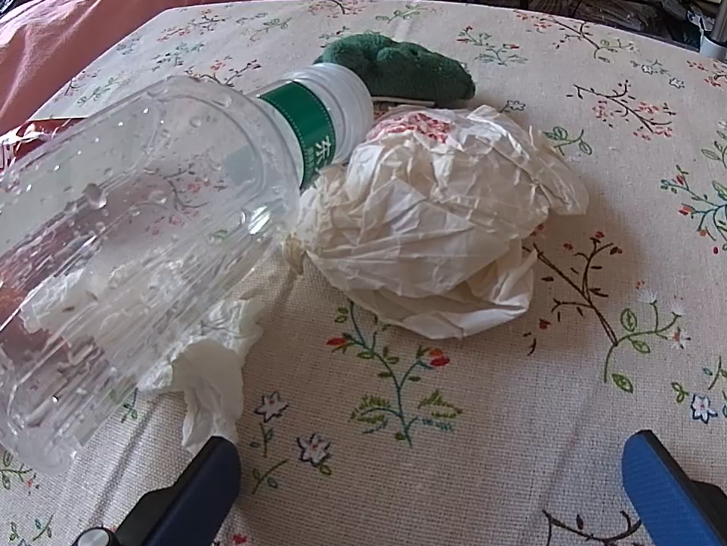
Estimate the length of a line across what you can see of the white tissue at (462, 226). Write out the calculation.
True size ≈ 5.9 cm
Edge pixels: (349, 160), (533, 268)
Size in the image = √((533 − 349)² + (268 − 160)²) = 213 px
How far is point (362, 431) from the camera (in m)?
0.116
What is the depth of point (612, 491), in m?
0.104
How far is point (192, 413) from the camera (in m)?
0.115
